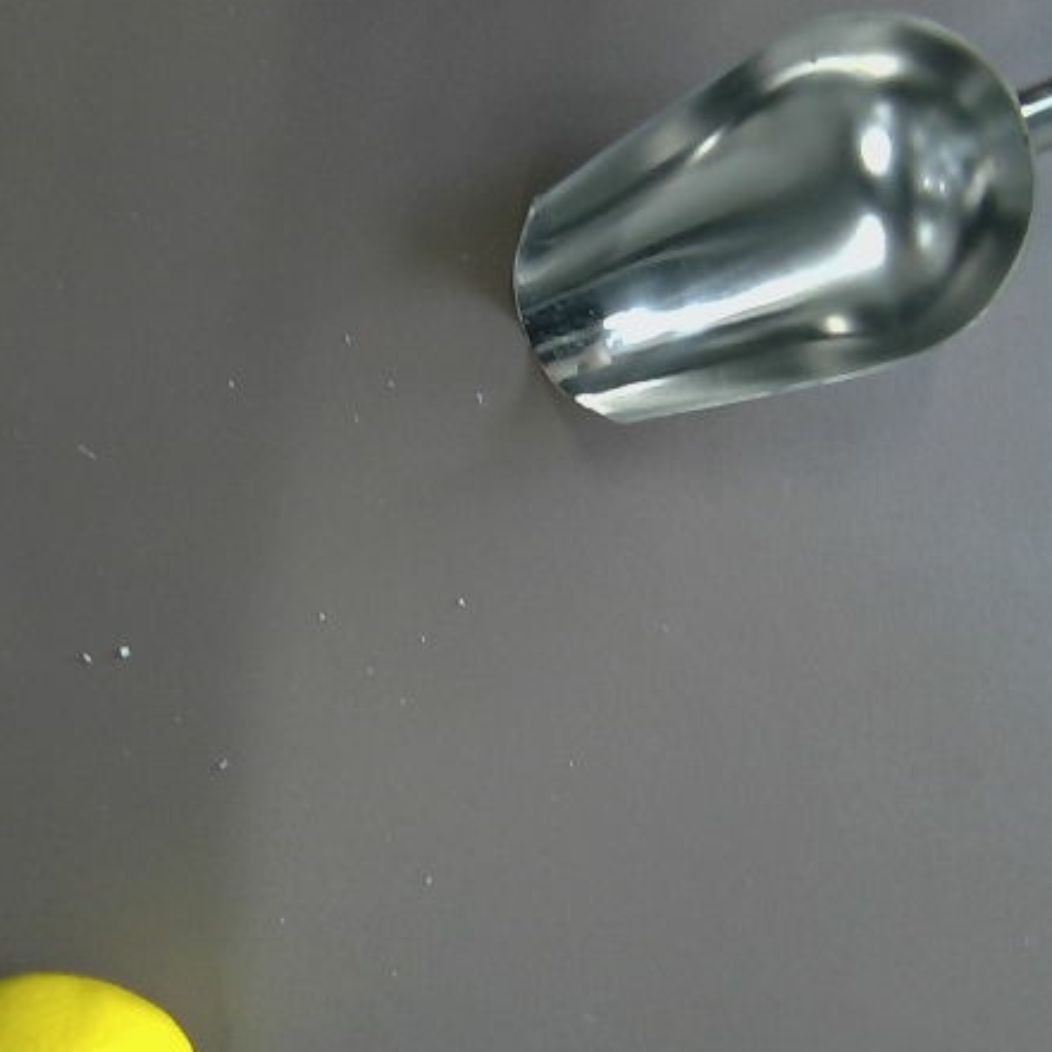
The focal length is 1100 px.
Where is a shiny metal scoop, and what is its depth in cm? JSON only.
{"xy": [774, 215], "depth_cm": 32.6}
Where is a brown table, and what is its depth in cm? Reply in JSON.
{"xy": [468, 692], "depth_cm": 34.4}
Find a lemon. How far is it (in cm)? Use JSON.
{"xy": [44, 1019], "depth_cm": 30.9}
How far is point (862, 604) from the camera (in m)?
0.355
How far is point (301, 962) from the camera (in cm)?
34.2
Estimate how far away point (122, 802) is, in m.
0.335
